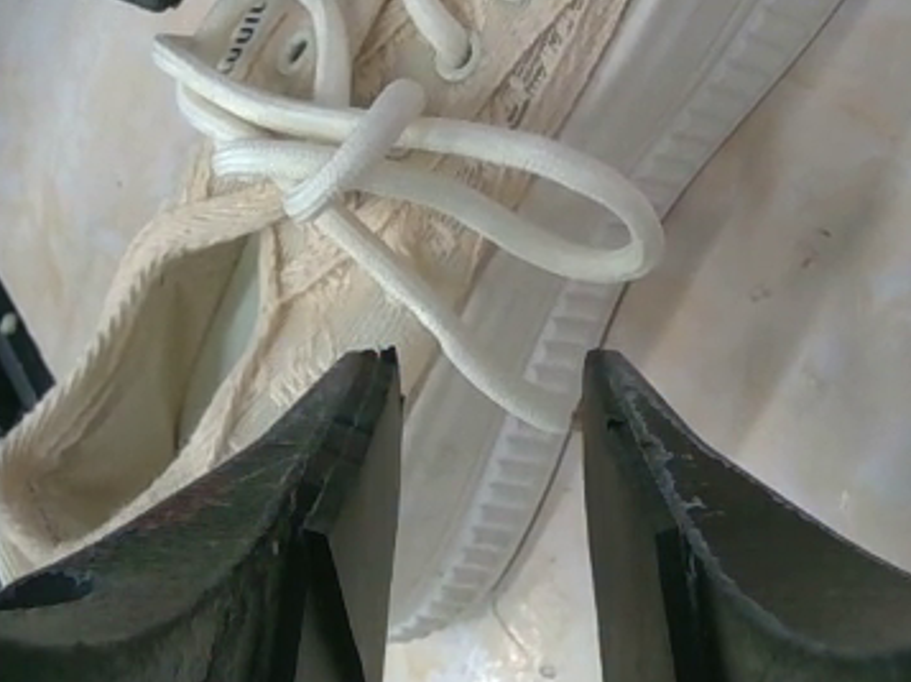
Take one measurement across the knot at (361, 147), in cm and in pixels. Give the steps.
Physical size ≈ 2.5 cm
Opposite edges: (295, 218), (418, 88)
Apparent size = √((418 - 295)² + (218 - 88)²) = 179 px
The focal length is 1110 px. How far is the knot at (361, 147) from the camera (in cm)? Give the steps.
Depth = focal length × physical size / apparent size = 1110 × 2.5 / 179 = 15.5 cm
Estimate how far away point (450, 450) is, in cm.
19.3
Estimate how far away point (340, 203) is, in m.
0.166
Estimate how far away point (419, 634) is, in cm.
22.9
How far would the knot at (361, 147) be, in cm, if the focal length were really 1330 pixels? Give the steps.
Depth = focal length × physical size / apparent size = 1330 × 2.5 / 179 = 18.6 cm
